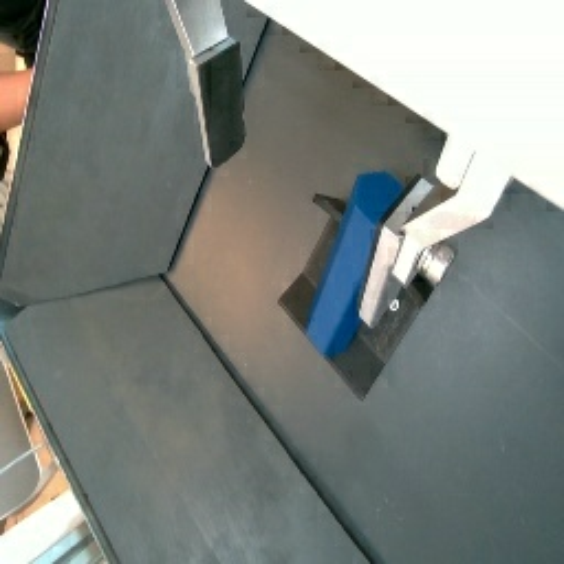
Which one's nearer, point (x=62, y=421) or point (x=351, y=232)? -> point (x=351, y=232)
Which one's nearer, point (x=159, y=272) or point (x=329, y=58)? -> point (x=329, y=58)
Estimate the camera's range to point (x=318, y=106). Give it in centimeters. Number only. -> 38.5
Estimate, in the real 3D scene, the distance from point (x=329, y=58) to point (x=391, y=388). Give it in centimeters. Number only. -> 27.8
Tell me how far into the scene point (x=391, y=388) sits, measured from the camera. Give it in centimeters. Number only. -> 36.9
What distance separates point (x=168, y=73) from the camera (centimeters)? Number only. -> 40.7
